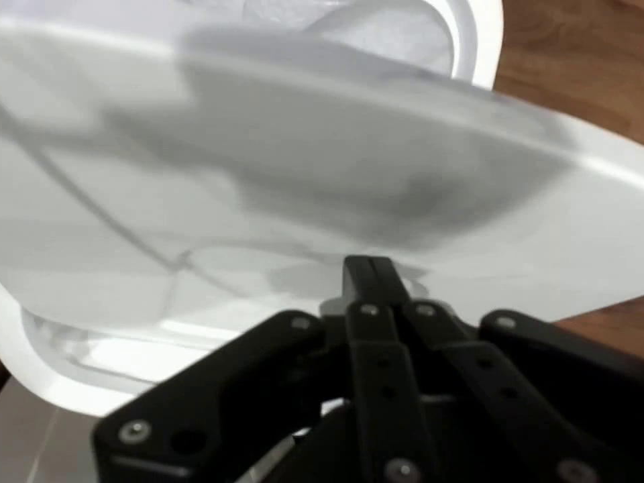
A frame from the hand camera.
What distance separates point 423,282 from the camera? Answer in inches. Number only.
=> 8
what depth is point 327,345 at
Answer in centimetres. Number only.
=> 12
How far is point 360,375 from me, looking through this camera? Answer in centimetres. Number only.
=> 9
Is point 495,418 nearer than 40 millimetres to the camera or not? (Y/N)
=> N
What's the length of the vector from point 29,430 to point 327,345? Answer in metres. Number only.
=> 0.42
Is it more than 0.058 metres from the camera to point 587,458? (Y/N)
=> Y
